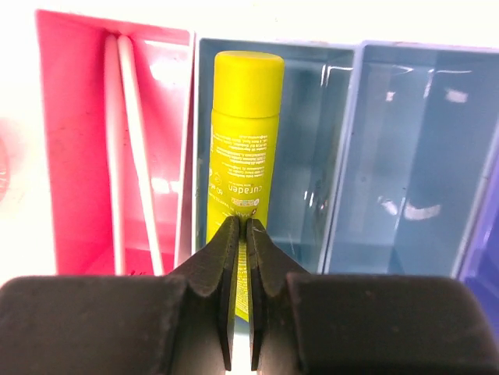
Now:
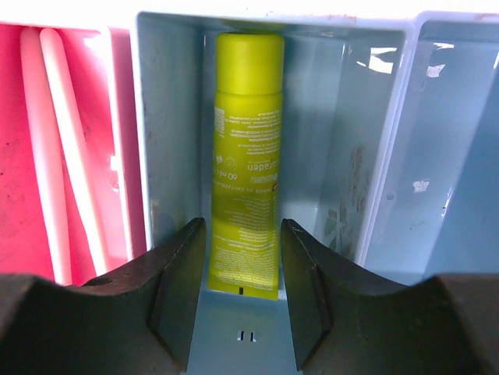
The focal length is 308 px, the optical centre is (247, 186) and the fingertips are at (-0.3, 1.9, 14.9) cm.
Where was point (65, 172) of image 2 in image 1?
[128, 151]
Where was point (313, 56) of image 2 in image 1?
[303, 75]
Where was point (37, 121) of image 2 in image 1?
[111, 108]
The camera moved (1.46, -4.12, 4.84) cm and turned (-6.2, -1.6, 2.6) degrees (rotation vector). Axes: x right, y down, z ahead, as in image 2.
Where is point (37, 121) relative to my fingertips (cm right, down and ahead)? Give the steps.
Match in image 1: (111, 108)
Lens distortion: small
Corrected for the turn = (111, 108) rotated by (6.2, 1.6, -2.6) degrees = (113, 79)
Disparity in x = 113 − 37 = 76 px
Pixels from centre = 113 − 247 = -134 px
Depth = (focal length × move right − pixels from centre × move ahead) / disparity = (308 × 1.46 − (-134) × 4.84) / 76 = (449.68 − (-648.56)) / 76 = 1098.24 / 76 = 14.5 cm
Right of the camera ≈ -10.1 cm
Down from the camera ≈ -3.1 cm
From the fingertips = (right, down, depth) − fingertips = (-10.1, -3.1, 14.5) − (-0.3, 1.9, 14.9) = (-9.8, -5.0, -0.4) cm
If I closed now, would that point be between the fingertips? no
